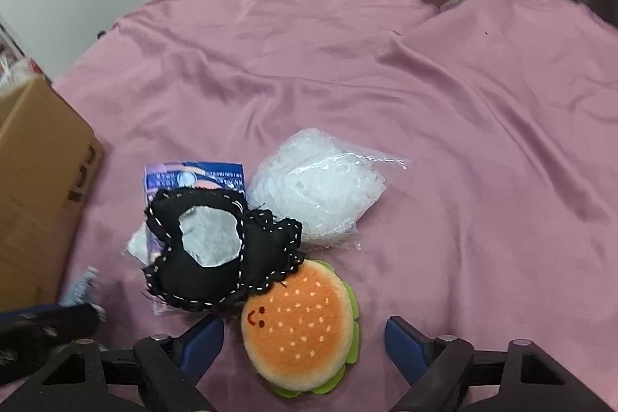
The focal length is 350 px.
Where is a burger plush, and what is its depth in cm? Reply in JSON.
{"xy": [300, 329], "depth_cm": 13.7}
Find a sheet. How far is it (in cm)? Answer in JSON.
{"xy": [524, 219], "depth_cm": 16.0}
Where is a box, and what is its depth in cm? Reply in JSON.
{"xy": [23, 256], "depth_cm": 16.8}
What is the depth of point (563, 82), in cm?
19.5
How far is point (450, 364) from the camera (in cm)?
7.7
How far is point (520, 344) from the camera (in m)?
0.082
